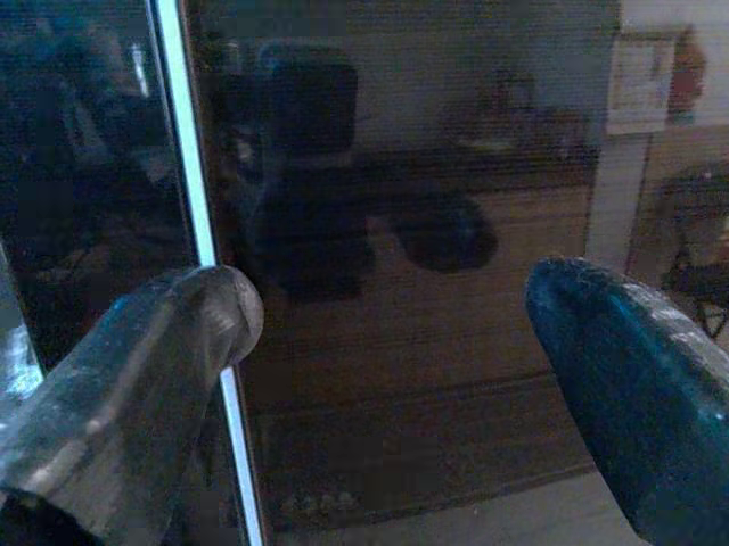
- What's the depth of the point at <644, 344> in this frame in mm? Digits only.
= 68
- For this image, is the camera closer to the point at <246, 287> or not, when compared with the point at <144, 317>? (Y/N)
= N
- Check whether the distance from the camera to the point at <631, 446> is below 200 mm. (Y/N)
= Y
